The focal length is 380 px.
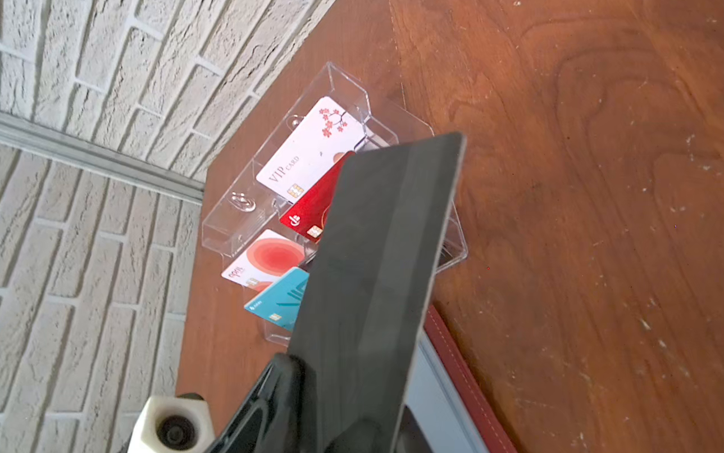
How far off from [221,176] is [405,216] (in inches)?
25.34

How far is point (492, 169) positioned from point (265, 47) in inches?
17.20

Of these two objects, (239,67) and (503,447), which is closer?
(503,447)

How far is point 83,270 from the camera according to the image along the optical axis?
62.9 centimetres

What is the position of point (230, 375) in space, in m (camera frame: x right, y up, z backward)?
(-0.158, -0.165, -0.450)

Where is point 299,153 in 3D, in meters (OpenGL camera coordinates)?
(-0.043, 0.047, -0.254)

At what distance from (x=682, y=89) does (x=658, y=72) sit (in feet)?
0.05

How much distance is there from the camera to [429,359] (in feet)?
0.75

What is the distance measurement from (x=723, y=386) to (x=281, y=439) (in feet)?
0.53

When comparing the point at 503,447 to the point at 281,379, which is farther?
the point at 503,447

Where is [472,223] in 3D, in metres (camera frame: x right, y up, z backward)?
(0.068, 0.002, -0.242)

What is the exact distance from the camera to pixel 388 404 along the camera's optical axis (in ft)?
0.27

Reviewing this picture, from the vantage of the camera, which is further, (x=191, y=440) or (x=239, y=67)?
(x=239, y=67)

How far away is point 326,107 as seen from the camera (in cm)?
22.8

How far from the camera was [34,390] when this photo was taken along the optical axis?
0.53 metres

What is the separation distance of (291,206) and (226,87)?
426 millimetres

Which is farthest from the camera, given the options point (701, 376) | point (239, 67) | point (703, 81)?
point (239, 67)

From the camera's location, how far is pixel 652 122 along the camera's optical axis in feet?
0.59

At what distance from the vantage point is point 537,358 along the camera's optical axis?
0.637ft

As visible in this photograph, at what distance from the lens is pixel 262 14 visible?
505 mm

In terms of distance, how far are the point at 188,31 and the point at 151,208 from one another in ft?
1.22

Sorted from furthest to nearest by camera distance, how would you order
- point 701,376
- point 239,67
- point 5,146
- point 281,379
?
point 5,146 > point 239,67 > point 701,376 > point 281,379

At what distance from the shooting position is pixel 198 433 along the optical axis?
18.9 cm
